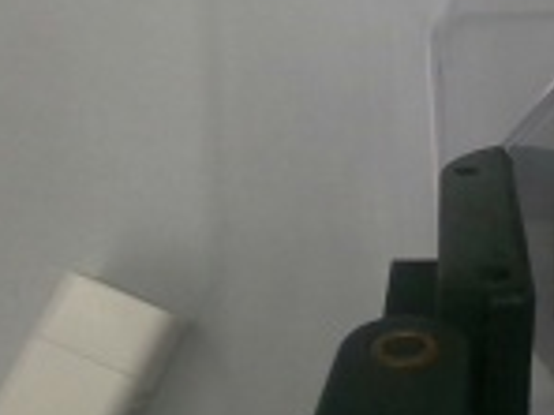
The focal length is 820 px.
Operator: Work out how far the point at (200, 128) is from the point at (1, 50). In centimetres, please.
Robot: ~4.1 centimetres
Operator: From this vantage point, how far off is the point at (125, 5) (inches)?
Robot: ~6.8 inches
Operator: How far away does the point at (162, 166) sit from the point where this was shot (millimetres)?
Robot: ~168 millimetres
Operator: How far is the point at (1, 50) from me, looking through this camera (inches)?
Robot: ~6.8 inches
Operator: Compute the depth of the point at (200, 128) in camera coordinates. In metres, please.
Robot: ~0.168 metres
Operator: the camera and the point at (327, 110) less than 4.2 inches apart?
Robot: Nope
